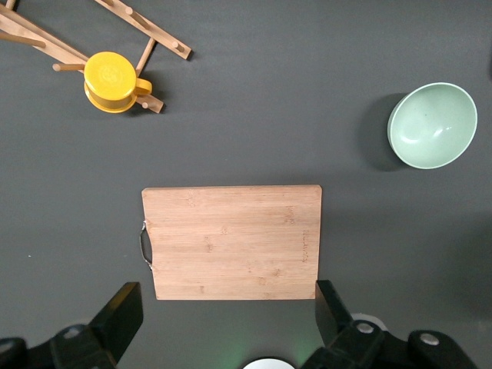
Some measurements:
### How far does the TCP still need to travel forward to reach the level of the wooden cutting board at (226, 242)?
40.8 cm in the pointing direction.

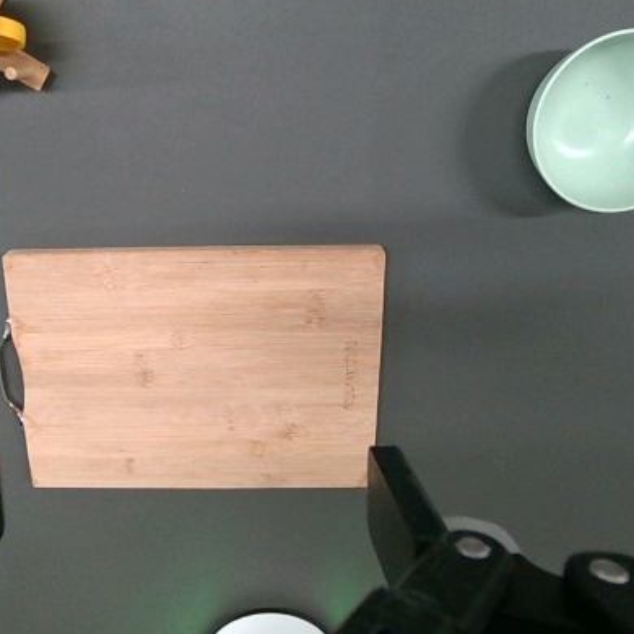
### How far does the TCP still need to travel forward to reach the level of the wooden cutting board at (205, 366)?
40.4 cm in the pointing direction.

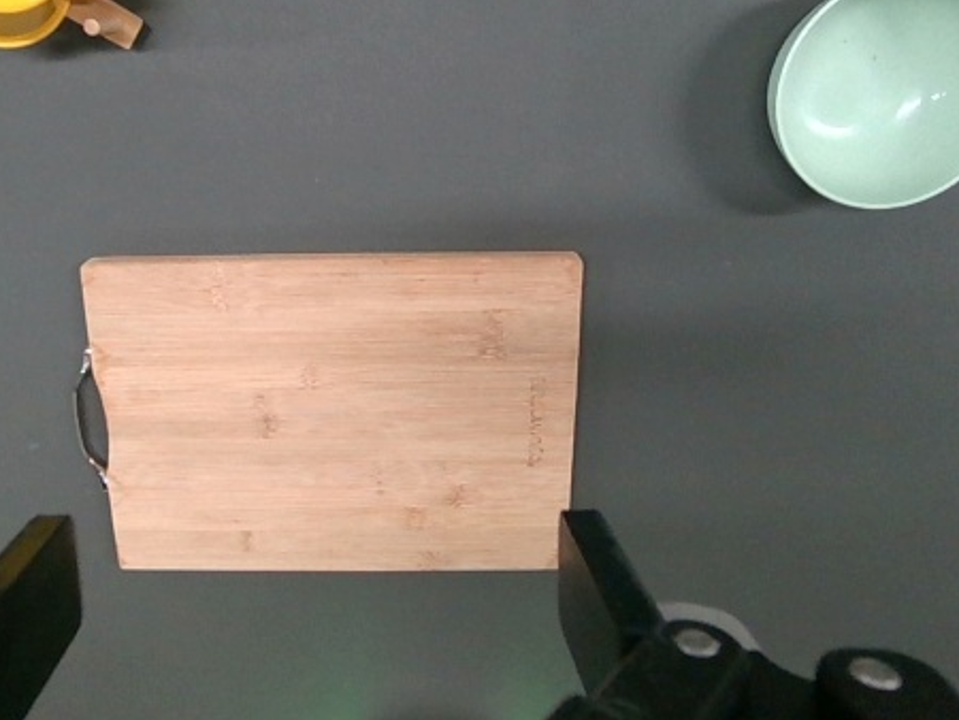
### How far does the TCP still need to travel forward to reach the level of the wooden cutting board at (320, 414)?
40.4 cm in the pointing direction.

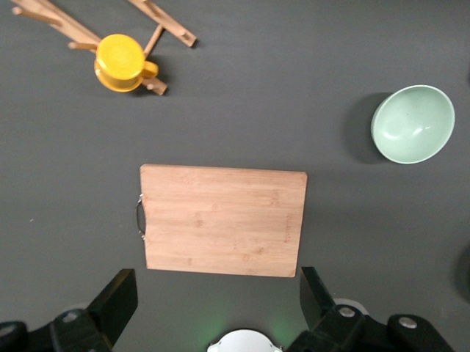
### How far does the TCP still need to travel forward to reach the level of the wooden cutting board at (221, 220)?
42.7 cm in the pointing direction.

